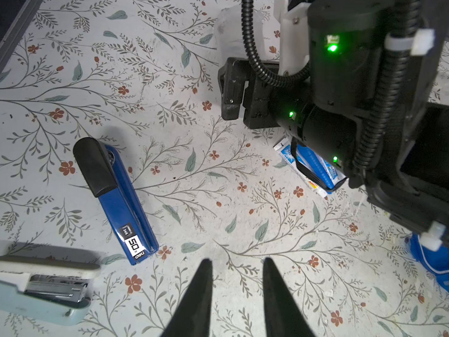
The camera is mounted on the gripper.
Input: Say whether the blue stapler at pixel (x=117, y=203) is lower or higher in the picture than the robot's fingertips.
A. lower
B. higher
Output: B
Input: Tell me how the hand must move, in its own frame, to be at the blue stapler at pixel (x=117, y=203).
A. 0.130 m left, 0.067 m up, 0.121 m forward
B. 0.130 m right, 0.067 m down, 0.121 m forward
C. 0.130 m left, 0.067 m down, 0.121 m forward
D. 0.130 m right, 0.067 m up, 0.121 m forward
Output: C
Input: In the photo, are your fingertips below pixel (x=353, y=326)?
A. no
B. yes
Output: A
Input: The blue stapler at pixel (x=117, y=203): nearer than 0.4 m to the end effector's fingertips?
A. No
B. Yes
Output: B
